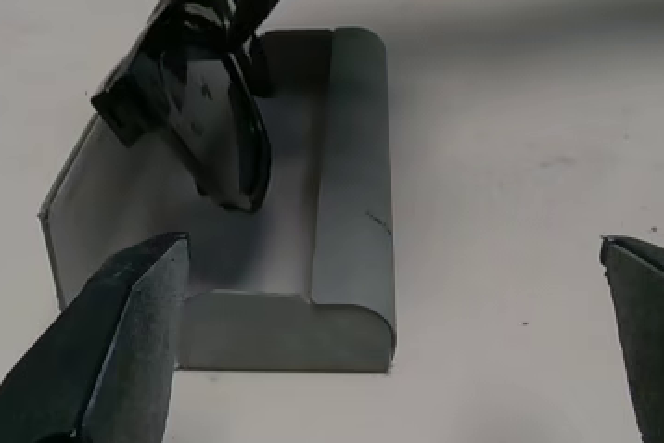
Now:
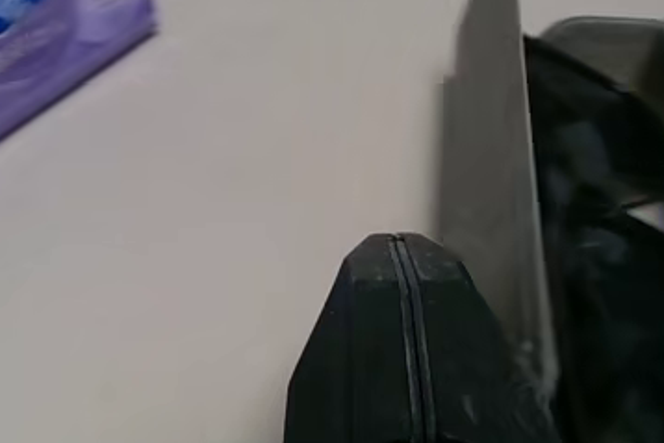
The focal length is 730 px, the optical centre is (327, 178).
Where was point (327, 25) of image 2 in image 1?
[115, 55]
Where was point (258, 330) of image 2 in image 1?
[12, 255]
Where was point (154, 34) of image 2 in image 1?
out of view
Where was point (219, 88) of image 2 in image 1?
[20, 104]
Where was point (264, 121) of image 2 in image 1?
[49, 124]
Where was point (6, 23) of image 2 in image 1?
out of view
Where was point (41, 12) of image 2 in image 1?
out of view
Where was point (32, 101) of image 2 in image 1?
out of view
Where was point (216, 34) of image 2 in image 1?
[26, 67]
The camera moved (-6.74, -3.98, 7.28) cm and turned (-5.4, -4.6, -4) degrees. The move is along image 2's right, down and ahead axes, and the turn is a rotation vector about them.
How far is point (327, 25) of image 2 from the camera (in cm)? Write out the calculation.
In image 1: (115, 55)
Lens distortion: small
Without the rotation = (115, 55) rotated by (5.4, 4.6, 4) degrees = (185, -27)
Shift in x = 185 - 327 = -142 px
Pixels from centre = 185 - 327 = -142 px
Depth = (focal length × move right - pixels from centre × move ahead) / shift = (730 × (-6.74) - (-142) × 7.28) / (-142) = (-4920.2 - (-1033.76)) / (-142) = -3886.44 / (-142) = 27.4 cm
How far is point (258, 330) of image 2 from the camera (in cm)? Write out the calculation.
In image 1: (12, 255)
Lens distortion: small
Without the rotation = (12, 255) rotated by (5.4, 4.6, 4) degrees = (78, 165)
Shift in x = 78 - 258 = -180 px
Pixels from centre = 78 - 327 = -249 px
Depth = (focal length × move right - pixels from centre × move ahead) / shift = (730 × (-6.74) - (-249) × 7.28) / (-180) = (-4920.2 - (-1812.72)) / (-180) = -3107.48 / (-180) = 17.3 cm
